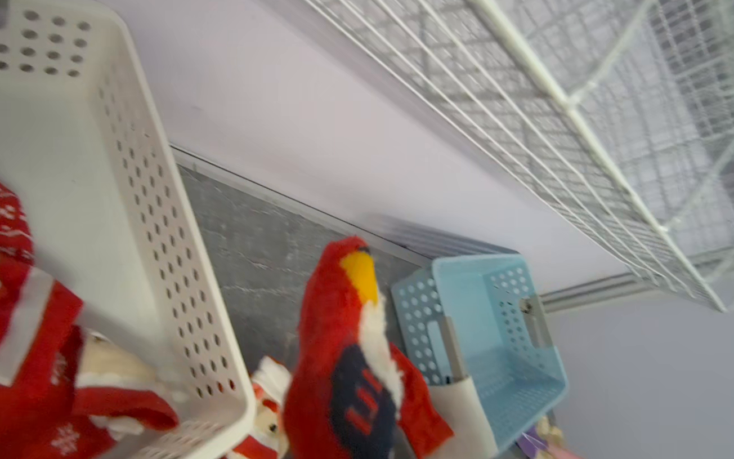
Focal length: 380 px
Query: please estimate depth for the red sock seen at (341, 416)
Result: About 60mm.
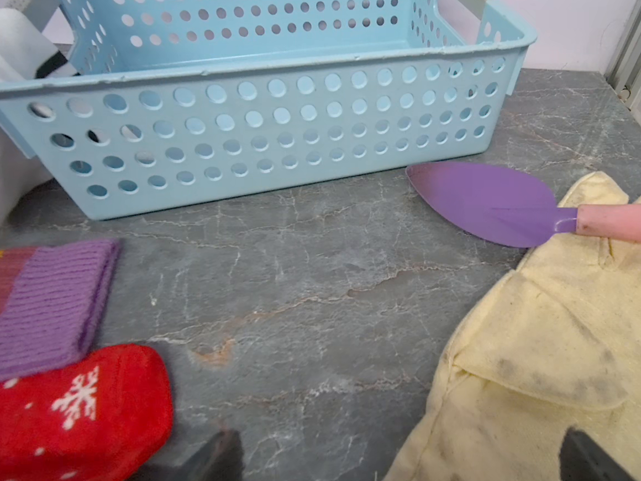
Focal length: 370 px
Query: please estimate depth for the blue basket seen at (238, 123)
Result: About 216mm.
